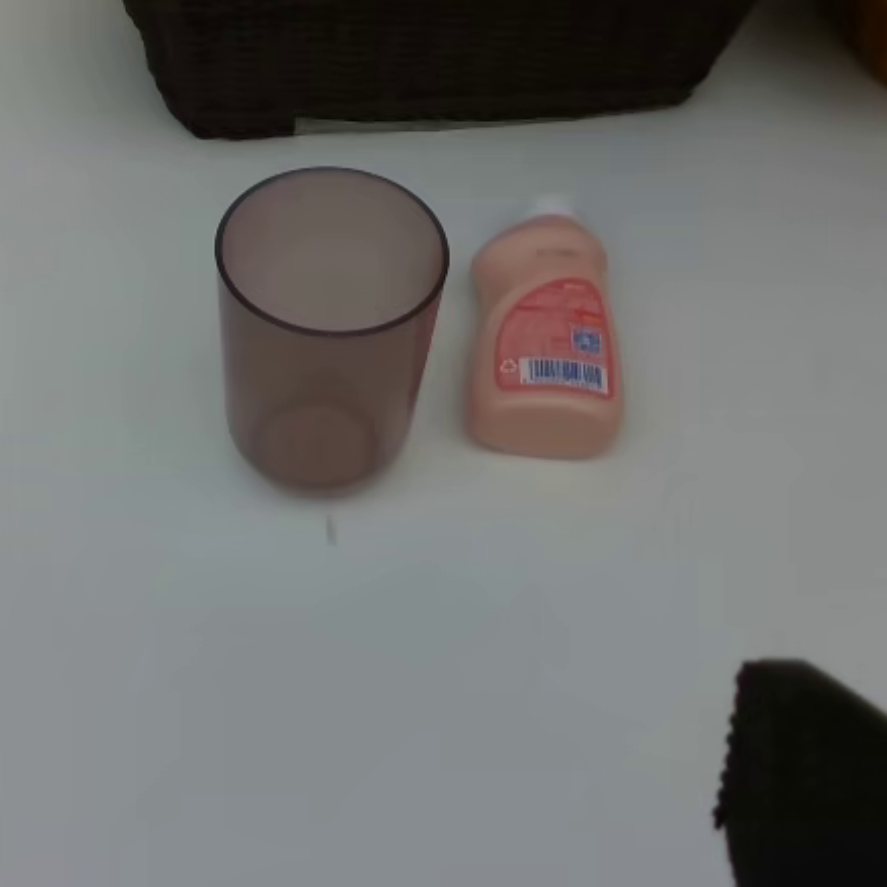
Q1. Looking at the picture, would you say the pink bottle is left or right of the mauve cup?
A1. right

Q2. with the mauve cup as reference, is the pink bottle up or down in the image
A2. down

